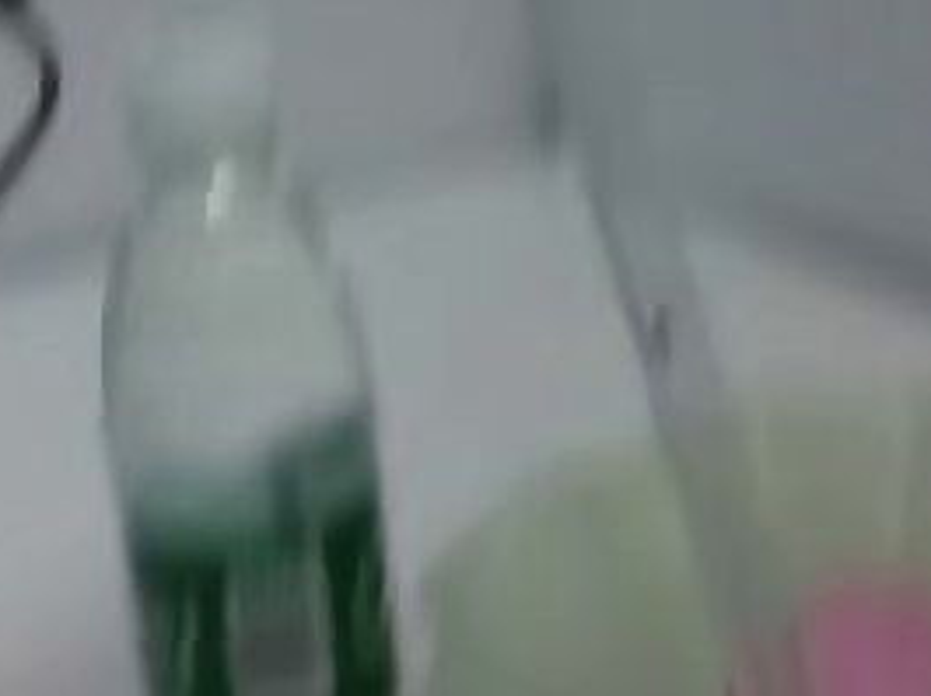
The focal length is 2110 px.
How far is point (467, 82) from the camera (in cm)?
95.6
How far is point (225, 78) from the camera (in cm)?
43.7
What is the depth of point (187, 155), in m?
0.440
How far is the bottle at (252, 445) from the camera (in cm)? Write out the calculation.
Real size ≈ 5.5 cm
Endpoints: (113, 459), (371, 435)
Apparent size = sqrt((371 - 113)^2 + (459 - 435)^2) = 259 px
Depth = focal length * real size / apparent size = 2110 * 5.5 / 259 = 44.8 cm
